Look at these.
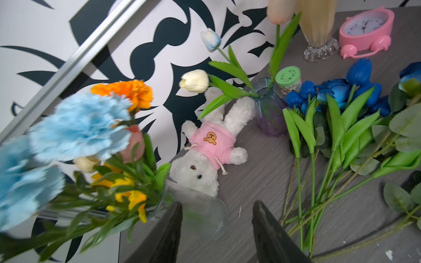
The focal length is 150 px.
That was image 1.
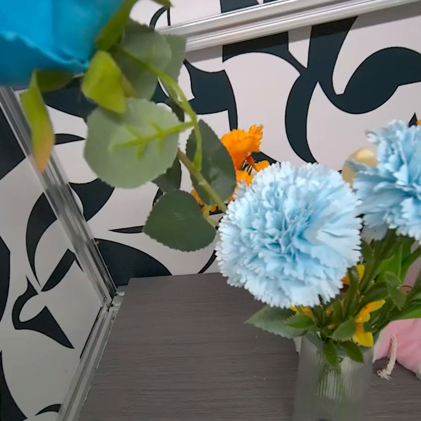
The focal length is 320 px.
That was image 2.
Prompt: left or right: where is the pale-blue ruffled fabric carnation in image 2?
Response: right

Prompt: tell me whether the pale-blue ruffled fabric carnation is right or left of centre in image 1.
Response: left

